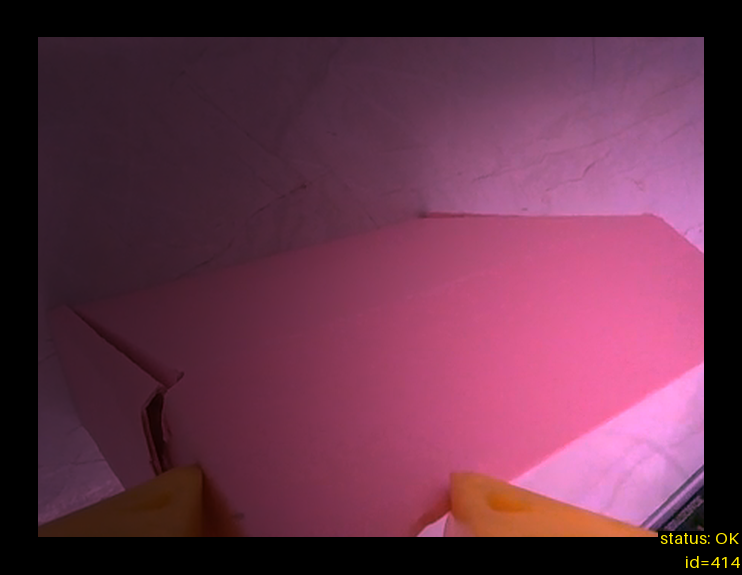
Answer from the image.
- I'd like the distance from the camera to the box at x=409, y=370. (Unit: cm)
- ~11.0 cm
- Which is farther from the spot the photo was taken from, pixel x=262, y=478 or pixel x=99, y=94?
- pixel x=99, y=94
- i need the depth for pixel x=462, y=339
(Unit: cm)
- ~11.9 cm
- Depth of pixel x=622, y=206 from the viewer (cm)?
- ~34.7 cm
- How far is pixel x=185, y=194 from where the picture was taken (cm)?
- ~19.3 cm
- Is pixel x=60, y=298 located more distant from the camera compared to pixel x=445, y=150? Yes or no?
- no
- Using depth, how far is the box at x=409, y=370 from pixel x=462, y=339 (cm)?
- ~1.5 cm
